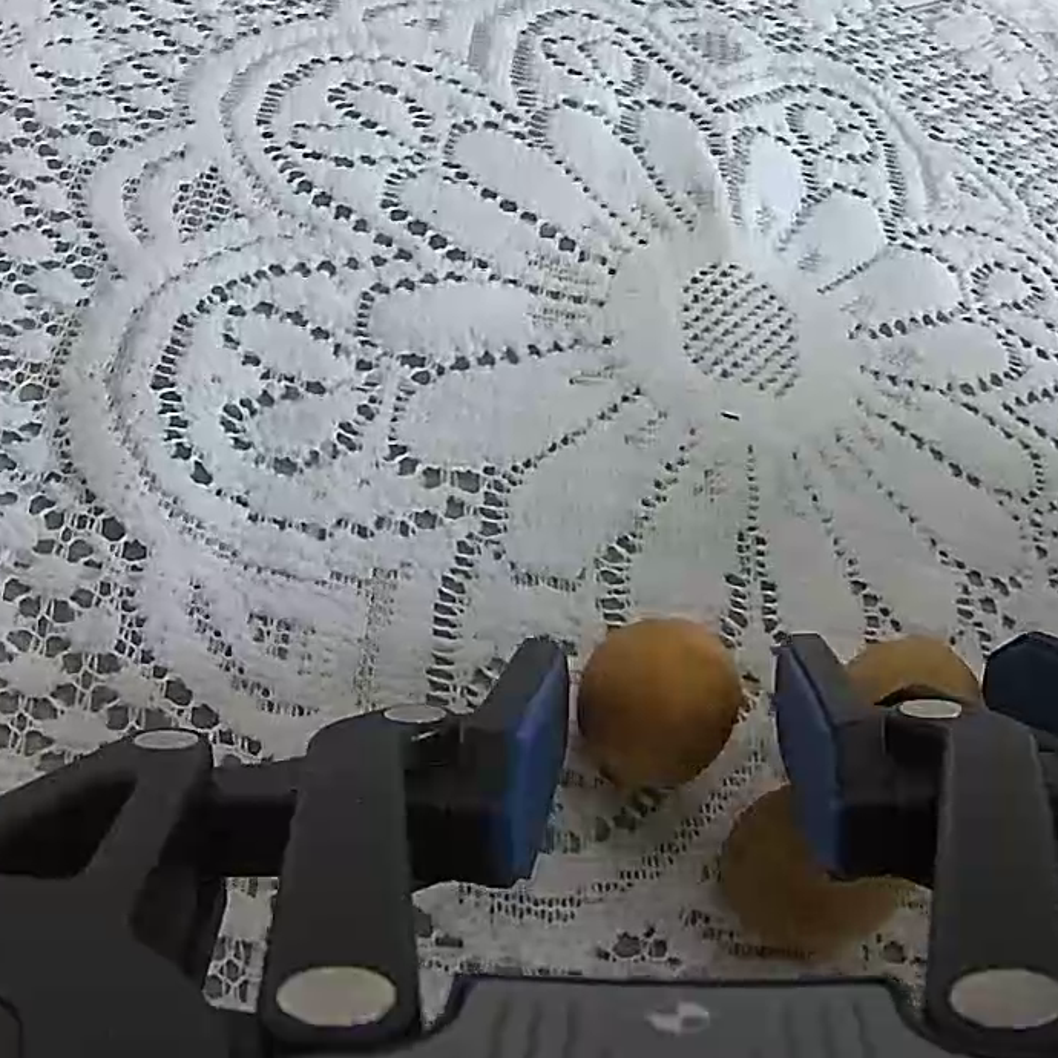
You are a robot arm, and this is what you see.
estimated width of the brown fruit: 25 millimeters
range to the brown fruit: 160 millimeters
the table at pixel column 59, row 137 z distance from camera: 203 millimeters
